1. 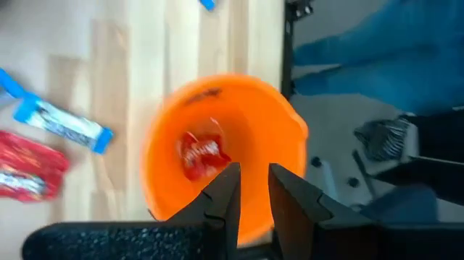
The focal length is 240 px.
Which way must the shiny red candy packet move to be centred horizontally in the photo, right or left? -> Right.
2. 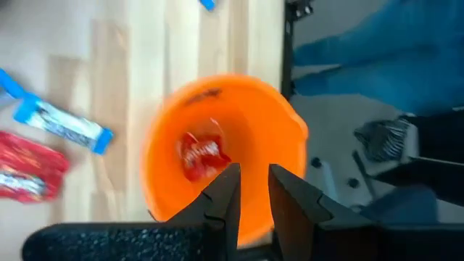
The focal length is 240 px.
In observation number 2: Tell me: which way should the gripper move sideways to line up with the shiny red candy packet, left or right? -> Left.
